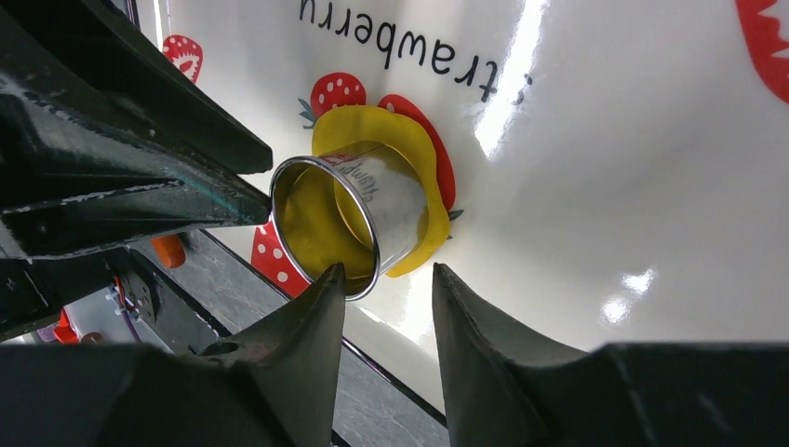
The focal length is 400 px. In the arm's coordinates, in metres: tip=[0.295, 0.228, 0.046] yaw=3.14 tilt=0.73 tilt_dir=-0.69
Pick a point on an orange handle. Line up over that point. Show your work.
Orange handle: pixel (168, 247)
Where the gripper would land: (396, 266)
Offset right in the picture: about -0.242 m
Offset up in the picture: about -0.076 m (measured parallel to the ground, though from here the point appears above the landing spot)
Picture right, in the arm's axes = (cos(yaw), sin(yaw)) = (cos(3.14), sin(3.14)) = (-1.000, 0.002)
Picture up, in the arm's axes = (-sin(yaw), cos(yaw)) = (-0.002, -1.000)
Move = offset right * picture right + offset up * picture up = -0.242 * (-1.000, 0.002) + (-0.076) * (-0.002, -1.000) = (0.242, 0.076) m
New position = tip + move = (0.295, 0.228) + (0.242, 0.076) = (0.537, 0.304) m
Length of the move = sqrt(0.242^2 + 0.076^2) = 0.254 m
Lined up to begin with (within 0.02 m)? 0.254 >= 0.02, so no
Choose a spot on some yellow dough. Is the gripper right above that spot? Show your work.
Yellow dough: pixel (349, 125)
Where the gripper would land: (396, 266)
Offset right in the picture: about -0.044 m
Offset up in the picture: about 0.044 m
Picture right, in the arm's axes = (cos(yaw), sin(yaw)) = (cos(3.14), sin(3.14)) = (-1.000, 0.002)
Picture up, in the arm's axes = (-sin(yaw), cos(yaw)) = (-0.002, -1.000)
Move = offset right * picture right + offset up * picture up = -0.044 * (-1.000, 0.002) + 0.044 * (-0.002, -1.000) = (0.044, -0.044) m
New position = tip + move = (0.295, 0.228) + (0.044, -0.044) = (0.339, 0.184) m
Length of the move = sqrt(0.044^2 + (-0.044)^2) = 0.062 m
Lined up (within 0.02 m)? 0.062 >= 0.02, so no
